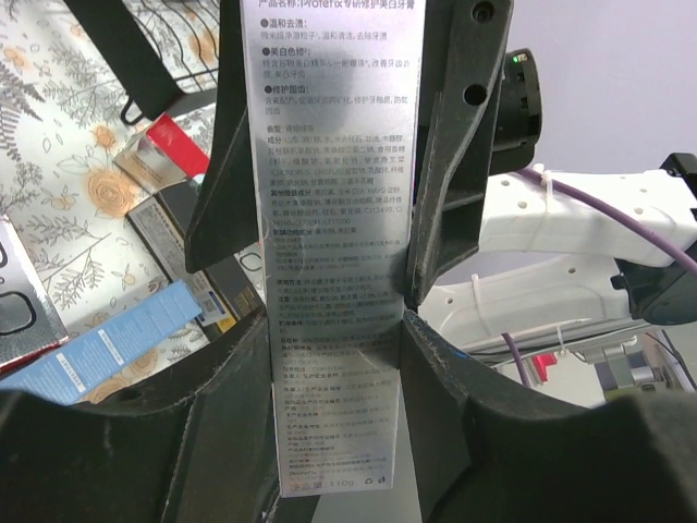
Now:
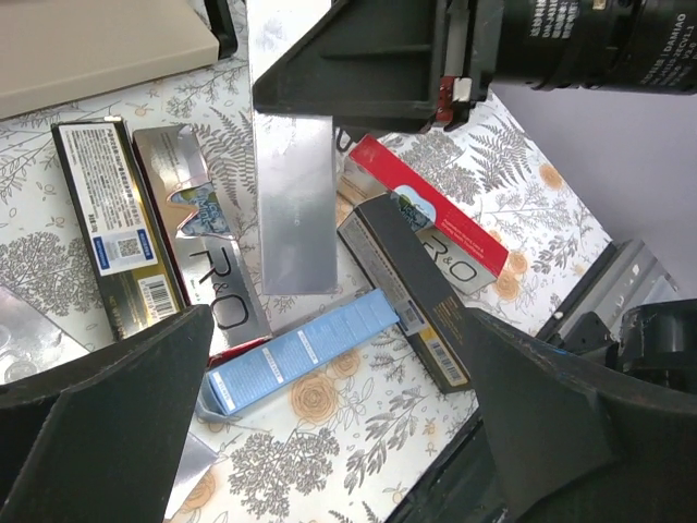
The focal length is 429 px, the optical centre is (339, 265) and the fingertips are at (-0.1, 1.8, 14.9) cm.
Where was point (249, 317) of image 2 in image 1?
[38, 319]
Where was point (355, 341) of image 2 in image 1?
[161, 336]
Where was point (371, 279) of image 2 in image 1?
[166, 268]
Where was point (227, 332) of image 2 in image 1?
[9, 339]
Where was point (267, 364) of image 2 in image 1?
[63, 372]
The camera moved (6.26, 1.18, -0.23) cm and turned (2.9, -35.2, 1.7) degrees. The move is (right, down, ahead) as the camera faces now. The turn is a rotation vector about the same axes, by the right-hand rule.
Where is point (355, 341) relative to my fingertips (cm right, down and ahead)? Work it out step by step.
Match in image 1: (161, 336)
Lens distortion: small
With the camera's turn undone = (161, 336) rotated by (-2.9, 35.2, -1.7) degrees = (438, 356)
Parallax in x = 438 - 355 = 83 px
Pixels from centre = 438 - 339 = 99 px
Depth = (focal length × move right - pixels from centre × move ahead) / parallax = (429 × 6.26 - 99 × (-0.23)) / 83 = (2685.54 - (-22.77)) / 83 = 2708.31 / 83 = 32.6 cm
Right of the camera = (x - centre x) × depth / focal length = (355 - 339) × 32.6 / 429 = 1.2 cm
Down from the camera = (y - centre y) × depth / focal length = (341 - 265) × 32.6 / 429 = 5.8 cm
Offset = (right, down, depth) - fingertips = (1.2, 5.8, 32.6) - (-0.1, 1.8, 14.9) = (1.3, 4.0, 17.7) cm
Is that point where the fingertips would close? no
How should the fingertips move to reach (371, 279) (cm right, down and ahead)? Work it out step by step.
Match in image 1: (166, 268)
Lens distortion: small
With the camera's turn undone = (166, 268) rotated by (-2.9, 35.2, -1.7) degrees = (440, 291)
Parallax in x = 440 - 371 = 69 px
Pixels from centre = 440 - 339 = 101 px
Depth = (focal length × move right - pixels from centre × move ahead) / parallax = (429 × 6.26 - 101 × (-0.23)) / 69 = (2685.54 - (-23.23)) / 69 = 2708.77 / 69 = 39.3 cm
Right of the camera = (x - centre x) × depth / focal length = (371 - 339) × 39.3 / 429 = 2.9 cm
Down from the camera = (y - centre y) × depth / focal length = (279 - 265) × 39.3 / 429 = 1.3 cm
Offset = (right, down, depth) - fingertips = (2.9, 1.3, 39.3) - (-0.1, 1.8, 14.9) = (3.0, -0.5, 24.4) cm
Is that point where the fingertips would close? no
